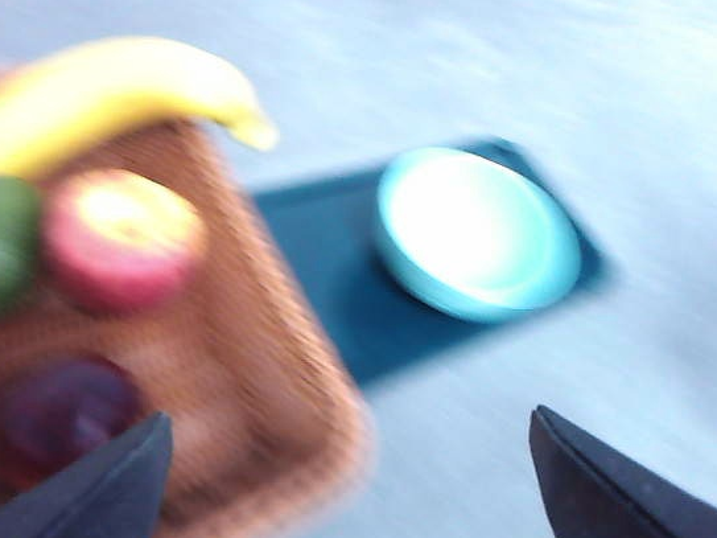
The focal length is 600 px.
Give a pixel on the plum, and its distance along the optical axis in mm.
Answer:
(68, 407), 240 mm

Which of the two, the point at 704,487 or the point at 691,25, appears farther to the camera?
the point at 691,25

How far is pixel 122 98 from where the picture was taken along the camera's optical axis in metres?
0.326

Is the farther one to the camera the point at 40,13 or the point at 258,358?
the point at 40,13

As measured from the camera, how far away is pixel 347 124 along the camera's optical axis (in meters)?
0.491

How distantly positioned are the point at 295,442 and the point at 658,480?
22.0 centimetres

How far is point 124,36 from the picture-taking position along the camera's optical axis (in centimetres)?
47.3

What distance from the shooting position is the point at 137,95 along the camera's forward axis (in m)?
0.327

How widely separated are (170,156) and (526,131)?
1.106 ft

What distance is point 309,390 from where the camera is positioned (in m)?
0.291

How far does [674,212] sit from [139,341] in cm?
47.6

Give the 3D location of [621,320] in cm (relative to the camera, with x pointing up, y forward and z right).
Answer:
(-3.9, 45.7, 19.9)

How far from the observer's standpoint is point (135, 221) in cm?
29.1

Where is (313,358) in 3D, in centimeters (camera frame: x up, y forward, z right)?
(-4.4, 29.0, -2.2)

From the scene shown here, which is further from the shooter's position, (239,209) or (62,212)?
(239,209)

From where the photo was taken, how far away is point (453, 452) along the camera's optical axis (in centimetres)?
35.5

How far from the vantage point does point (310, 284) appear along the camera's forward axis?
0.389m

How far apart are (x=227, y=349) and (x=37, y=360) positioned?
0.311 ft
